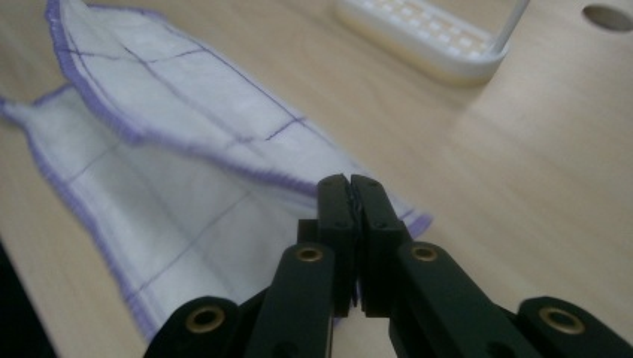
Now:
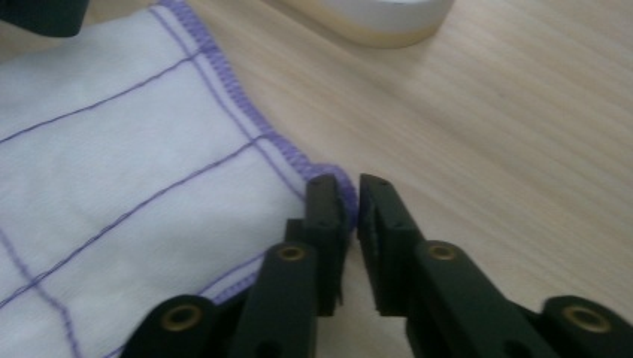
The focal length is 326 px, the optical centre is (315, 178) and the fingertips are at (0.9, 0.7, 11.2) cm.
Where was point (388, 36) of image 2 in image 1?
[462, 79]
